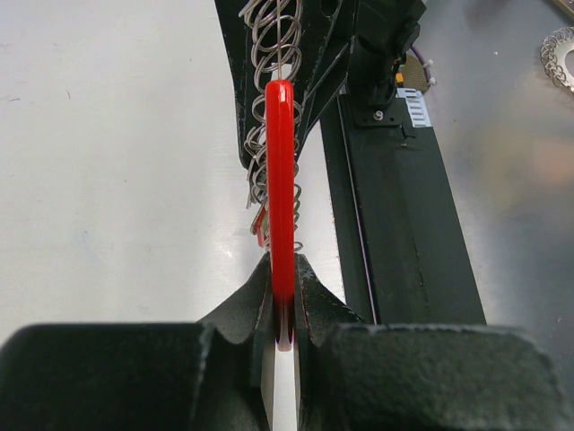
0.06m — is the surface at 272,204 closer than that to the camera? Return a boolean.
False

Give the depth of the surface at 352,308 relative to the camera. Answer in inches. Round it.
Roughly 16in.

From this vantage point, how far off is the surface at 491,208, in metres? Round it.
Roughly 0.47m.

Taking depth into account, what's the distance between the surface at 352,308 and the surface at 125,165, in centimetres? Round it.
Roughly 33cm.

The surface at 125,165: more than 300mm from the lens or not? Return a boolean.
True

